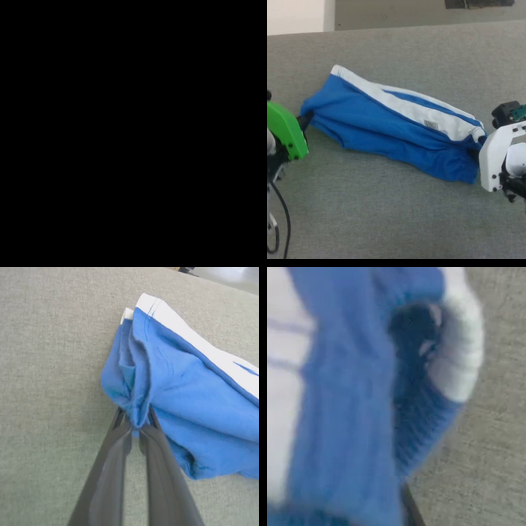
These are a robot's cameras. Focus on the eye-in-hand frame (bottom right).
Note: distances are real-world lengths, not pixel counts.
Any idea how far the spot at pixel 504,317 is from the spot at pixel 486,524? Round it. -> 2in
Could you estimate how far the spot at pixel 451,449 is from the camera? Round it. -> 4in
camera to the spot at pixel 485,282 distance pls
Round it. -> 5in
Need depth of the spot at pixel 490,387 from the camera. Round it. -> 5in
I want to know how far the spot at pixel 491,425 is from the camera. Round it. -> 4in
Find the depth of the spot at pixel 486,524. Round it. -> 4in
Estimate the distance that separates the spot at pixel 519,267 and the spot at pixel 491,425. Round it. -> 2in
